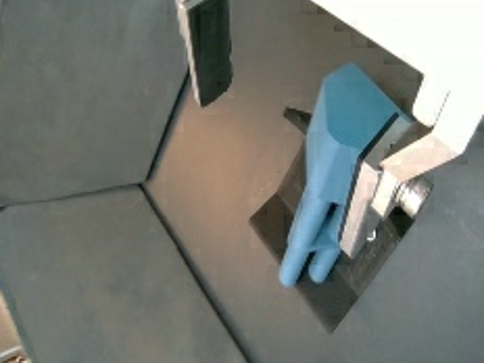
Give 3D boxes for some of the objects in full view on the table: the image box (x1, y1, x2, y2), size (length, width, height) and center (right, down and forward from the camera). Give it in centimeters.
1. blue plastic object: [280, 65, 403, 286]; [14.9, 4.3, 13.3]; [7.3, 1.9, 26.1] cm

